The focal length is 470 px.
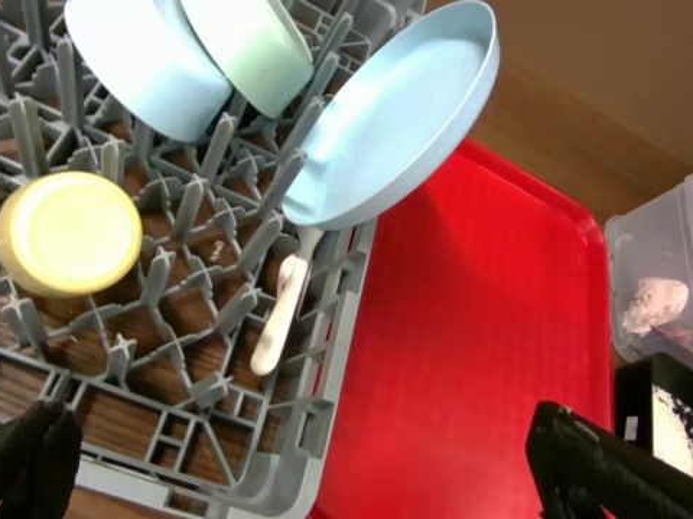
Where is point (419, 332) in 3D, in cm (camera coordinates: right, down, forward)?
(6.2, 6.3, 41.4)

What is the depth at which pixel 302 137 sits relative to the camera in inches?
14.26

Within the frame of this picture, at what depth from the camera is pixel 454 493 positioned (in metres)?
0.373

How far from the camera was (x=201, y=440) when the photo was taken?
0.299 metres

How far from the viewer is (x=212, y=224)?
0.345 meters

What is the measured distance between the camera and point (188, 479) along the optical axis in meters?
0.278

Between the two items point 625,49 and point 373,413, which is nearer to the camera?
point 373,413

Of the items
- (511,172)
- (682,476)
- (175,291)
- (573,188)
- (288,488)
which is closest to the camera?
(682,476)

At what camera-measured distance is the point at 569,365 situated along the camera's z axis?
0.483 metres

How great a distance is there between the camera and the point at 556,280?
1.709 feet

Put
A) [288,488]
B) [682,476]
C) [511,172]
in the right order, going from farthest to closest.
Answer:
[511,172] > [288,488] > [682,476]

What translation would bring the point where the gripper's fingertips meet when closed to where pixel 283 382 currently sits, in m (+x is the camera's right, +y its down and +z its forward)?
(-0.036, 0.054, 0.238)

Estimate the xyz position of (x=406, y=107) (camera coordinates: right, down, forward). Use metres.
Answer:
(0.043, -0.112, 0.348)

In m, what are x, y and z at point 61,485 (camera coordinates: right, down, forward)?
(-0.055, 0.044, 0.085)

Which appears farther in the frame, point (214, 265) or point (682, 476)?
point (214, 265)

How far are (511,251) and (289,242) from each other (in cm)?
26.1

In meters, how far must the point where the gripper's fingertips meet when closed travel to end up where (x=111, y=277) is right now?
0.160

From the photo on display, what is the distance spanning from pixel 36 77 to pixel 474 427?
43.8 cm

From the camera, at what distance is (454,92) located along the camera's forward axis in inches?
12.13

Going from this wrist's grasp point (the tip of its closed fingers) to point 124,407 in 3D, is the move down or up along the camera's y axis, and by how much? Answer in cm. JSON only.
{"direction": "down", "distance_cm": 6.2}

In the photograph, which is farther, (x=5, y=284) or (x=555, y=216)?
(x=555, y=216)

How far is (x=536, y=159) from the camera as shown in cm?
59.1

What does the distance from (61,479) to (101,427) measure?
22.7 cm

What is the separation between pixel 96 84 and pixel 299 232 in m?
0.198

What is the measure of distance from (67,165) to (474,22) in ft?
0.951

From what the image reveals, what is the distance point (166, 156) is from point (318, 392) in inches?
8.94

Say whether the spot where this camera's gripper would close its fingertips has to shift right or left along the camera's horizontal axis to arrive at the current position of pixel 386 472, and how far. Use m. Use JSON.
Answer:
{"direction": "right", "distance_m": 0.039}
